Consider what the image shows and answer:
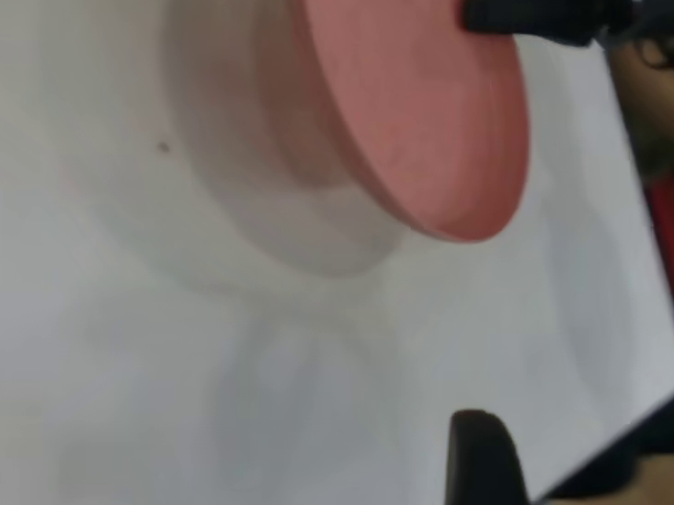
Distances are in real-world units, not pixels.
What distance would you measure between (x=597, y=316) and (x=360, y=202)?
26.4 centimetres

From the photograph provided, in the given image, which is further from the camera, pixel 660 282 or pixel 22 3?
pixel 660 282

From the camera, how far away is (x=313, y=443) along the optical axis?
422 mm

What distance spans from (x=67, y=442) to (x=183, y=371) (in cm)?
6.2

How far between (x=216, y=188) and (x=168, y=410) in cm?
11.4

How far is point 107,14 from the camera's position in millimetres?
399

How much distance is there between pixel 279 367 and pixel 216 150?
0.373 feet

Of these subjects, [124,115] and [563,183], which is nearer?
[124,115]

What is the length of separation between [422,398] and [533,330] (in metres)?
0.136

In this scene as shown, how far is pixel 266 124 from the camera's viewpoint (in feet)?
1.487

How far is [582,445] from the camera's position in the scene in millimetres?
595

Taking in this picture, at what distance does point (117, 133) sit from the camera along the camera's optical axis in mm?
386

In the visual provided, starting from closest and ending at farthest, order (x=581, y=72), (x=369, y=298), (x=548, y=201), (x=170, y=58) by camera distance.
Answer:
(x=170, y=58) → (x=369, y=298) → (x=548, y=201) → (x=581, y=72)

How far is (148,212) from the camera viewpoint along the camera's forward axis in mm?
388

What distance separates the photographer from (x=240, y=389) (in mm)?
399

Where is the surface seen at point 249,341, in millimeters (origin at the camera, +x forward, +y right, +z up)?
(409, -43, -43)

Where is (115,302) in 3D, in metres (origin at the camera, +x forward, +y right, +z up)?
(0.364, -0.096, -0.022)

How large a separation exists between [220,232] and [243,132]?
0.197 ft

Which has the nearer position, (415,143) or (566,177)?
(415,143)

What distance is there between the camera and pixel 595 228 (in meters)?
0.688

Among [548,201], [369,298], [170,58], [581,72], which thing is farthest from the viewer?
[581,72]

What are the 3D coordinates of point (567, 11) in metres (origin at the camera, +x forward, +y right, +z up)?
(0.460, 0.124, 0.129)

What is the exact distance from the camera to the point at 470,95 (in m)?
0.483
